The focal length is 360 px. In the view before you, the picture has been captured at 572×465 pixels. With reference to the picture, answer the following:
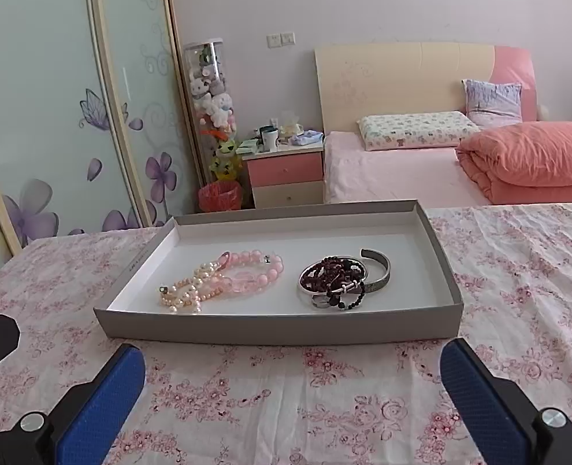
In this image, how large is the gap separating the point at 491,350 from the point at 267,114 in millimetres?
2173

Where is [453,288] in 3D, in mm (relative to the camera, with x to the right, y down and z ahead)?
(134, 45, 262)

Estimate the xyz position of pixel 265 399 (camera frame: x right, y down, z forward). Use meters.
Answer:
(-0.015, 0.117, 0.230)

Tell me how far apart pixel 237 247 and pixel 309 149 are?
1.591 m

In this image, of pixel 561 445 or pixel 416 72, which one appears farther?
pixel 416 72

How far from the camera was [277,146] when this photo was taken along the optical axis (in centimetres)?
203.2

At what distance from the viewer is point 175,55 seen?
202.4 cm

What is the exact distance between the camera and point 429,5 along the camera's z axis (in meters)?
1.765

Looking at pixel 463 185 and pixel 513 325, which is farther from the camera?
pixel 463 185

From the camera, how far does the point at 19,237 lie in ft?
2.927

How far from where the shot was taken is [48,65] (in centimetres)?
99.9

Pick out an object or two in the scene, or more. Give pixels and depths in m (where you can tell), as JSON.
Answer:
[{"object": "black bead bracelet", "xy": [346, 299]}, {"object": "dark red bead bracelet", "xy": [331, 270]}, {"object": "pink bead bracelet", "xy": [250, 269]}, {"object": "silver cuff bangle", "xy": [378, 272]}, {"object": "white pearl bracelet", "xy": [185, 293]}, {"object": "shallow grey tray", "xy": [270, 329], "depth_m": 0.266}]

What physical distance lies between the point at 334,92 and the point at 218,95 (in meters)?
0.698

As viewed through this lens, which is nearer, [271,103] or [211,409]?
[211,409]

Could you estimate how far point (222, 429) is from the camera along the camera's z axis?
8.29 inches

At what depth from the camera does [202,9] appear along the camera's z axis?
1928mm

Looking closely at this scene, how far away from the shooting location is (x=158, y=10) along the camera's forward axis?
178.5cm

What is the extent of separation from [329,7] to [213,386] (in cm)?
222.4
